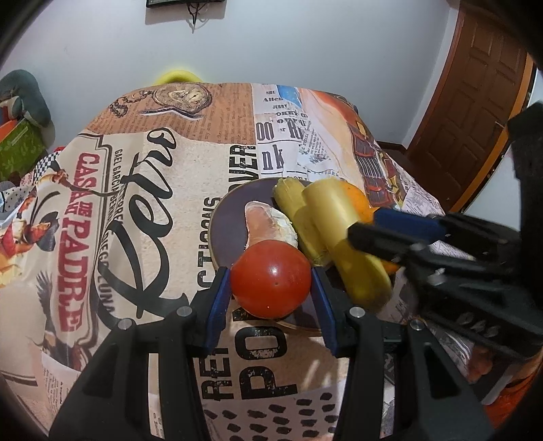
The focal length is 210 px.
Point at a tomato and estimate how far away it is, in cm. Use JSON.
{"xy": [270, 277], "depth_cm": 10.3}
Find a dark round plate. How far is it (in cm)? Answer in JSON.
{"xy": [227, 225], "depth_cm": 19.0}
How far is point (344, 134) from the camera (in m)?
0.359
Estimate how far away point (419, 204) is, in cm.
29.4
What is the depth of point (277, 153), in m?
0.315
